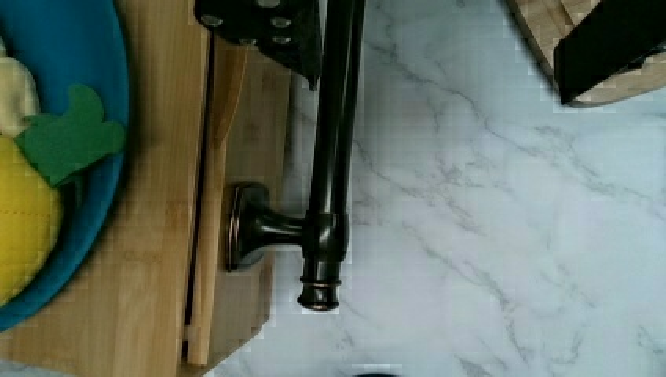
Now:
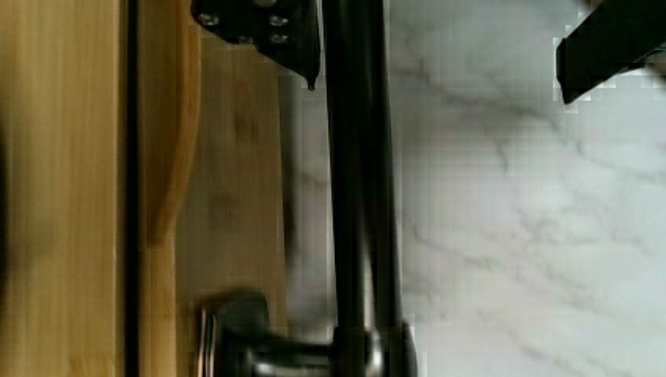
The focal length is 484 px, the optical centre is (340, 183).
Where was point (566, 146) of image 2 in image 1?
[478, 121]
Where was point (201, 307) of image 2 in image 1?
[236, 186]
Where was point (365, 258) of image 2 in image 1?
[329, 172]
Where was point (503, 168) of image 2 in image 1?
[435, 130]
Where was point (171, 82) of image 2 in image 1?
[231, 51]
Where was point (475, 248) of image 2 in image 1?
[407, 181]
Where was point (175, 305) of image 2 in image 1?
[223, 182]
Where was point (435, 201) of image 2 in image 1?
[387, 146]
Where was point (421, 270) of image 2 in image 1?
[370, 190]
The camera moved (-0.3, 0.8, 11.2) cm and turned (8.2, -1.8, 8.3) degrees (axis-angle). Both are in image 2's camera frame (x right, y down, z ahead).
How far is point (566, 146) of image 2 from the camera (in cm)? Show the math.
Match in image 1: (478, 121)
Lens distortion: small
With the camera's turn undone = (478, 121) rotated by (-8.2, 1.8, -8.3) degrees = (488, 170)
Shift in x = 488 - 566 = -78 px
Pixels from centre = 488 - 340 = 148 px
Depth = (focal length * move right - pixels from centre * move ahead) / shift = (484 * (-0.3) - 148 * 11.2) / (-78) = (-145.2 - 1657.6) / (-78) = -1802.8 / (-78) = 23.1 cm
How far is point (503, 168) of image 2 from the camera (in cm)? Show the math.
Match in image 1: (435, 130)
Lens distortion: small
With the camera's turn undone = (435, 130) rotated by (-8.2, 1.8, -8.3) degrees = (446, 185)
Shift in x = 446 - 503 = -57 px
Pixels from centre = 446 - 340 = 106 px
Depth = (focal length * move right - pixels from centre * move ahead) / shift = (484 * (-0.3) - 106 * 11.2) / (-57) = (-145.2 - 1187.2) / (-57) = -1332.4 / (-57) = 23.4 cm
